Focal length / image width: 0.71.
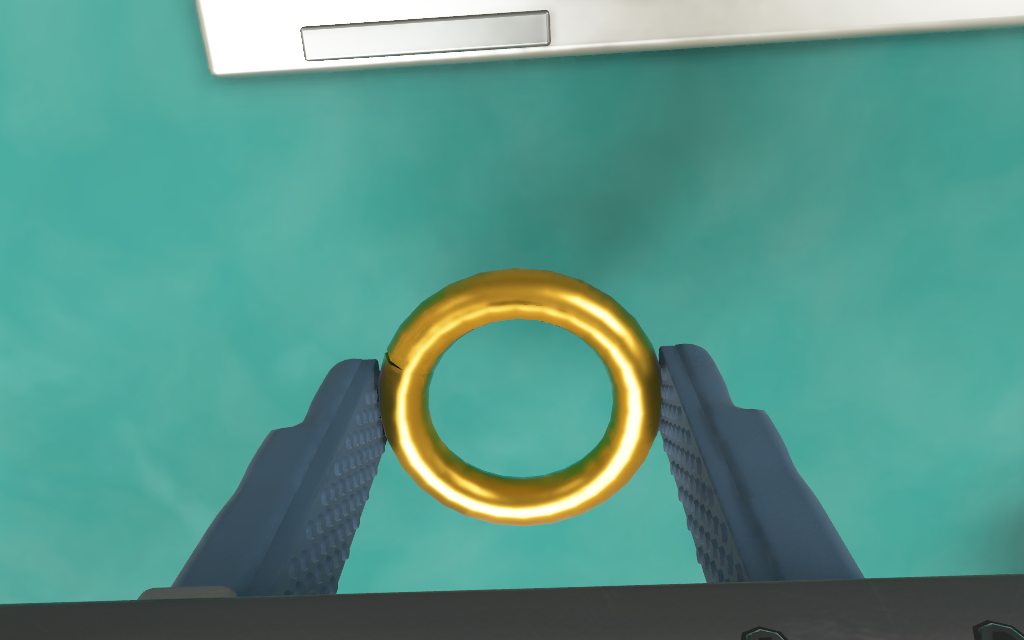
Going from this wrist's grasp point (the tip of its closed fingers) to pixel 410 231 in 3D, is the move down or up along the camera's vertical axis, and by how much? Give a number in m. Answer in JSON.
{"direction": "up", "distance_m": 0.040}

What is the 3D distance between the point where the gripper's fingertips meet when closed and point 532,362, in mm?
54

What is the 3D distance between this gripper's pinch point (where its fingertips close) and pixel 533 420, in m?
0.06

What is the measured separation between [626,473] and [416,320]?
0.185 ft

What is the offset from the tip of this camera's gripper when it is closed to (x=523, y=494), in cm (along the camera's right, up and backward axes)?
(0.1, -2.3, 0.0)

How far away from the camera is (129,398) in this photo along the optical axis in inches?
8.85

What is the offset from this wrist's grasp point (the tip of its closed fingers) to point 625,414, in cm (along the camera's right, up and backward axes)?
(2.2, -0.4, 0.9)

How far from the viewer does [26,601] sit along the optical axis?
0.845 ft

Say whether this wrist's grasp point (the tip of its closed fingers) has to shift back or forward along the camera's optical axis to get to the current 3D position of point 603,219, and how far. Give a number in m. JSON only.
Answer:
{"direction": "forward", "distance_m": 0.036}

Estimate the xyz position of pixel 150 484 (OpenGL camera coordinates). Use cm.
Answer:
(-11.7, -5.3, -23.7)

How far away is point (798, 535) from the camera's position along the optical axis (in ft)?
0.32

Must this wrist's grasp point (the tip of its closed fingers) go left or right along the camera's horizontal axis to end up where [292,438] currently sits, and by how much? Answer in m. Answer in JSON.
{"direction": "left", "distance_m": 0.041}

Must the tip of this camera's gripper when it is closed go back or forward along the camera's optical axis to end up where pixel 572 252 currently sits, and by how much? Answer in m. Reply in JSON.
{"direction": "forward", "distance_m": 0.040}

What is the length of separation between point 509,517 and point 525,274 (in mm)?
56

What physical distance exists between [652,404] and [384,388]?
56 millimetres

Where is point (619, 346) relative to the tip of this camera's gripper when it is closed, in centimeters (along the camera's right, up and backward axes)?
(2.0, 1.1, 1.7)

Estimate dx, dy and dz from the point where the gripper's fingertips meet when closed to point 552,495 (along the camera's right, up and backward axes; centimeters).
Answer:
(0.7, -2.3, 0.1)

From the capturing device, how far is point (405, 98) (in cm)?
18.8

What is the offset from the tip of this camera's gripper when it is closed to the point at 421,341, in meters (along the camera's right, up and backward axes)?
(-0.020, 0.012, 0.016)

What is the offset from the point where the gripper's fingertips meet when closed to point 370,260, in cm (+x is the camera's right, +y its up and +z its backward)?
(-4.2, 3.3, -4.2)
